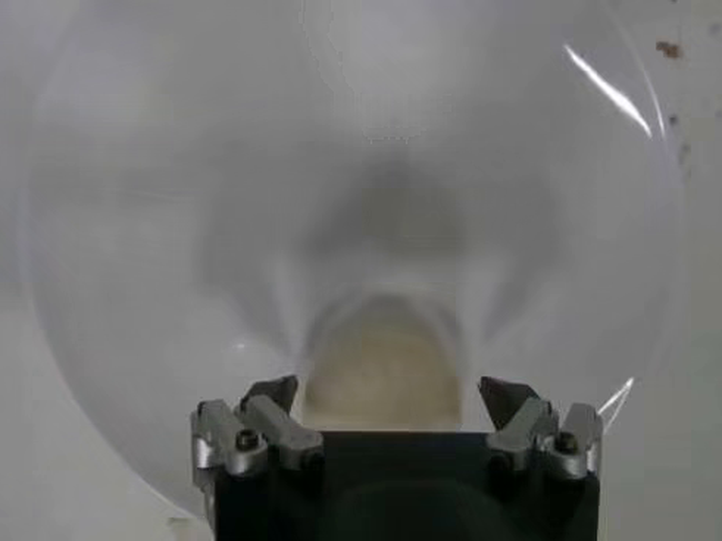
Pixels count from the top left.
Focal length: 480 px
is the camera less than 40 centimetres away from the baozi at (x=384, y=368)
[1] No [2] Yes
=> 2
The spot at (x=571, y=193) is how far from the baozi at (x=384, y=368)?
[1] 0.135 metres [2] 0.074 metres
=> 1
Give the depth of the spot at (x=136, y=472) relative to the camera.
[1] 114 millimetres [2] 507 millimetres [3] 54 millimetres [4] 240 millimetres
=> 4
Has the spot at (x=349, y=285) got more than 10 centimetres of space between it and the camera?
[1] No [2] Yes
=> 2
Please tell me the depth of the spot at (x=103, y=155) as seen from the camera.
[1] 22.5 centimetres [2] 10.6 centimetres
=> 1
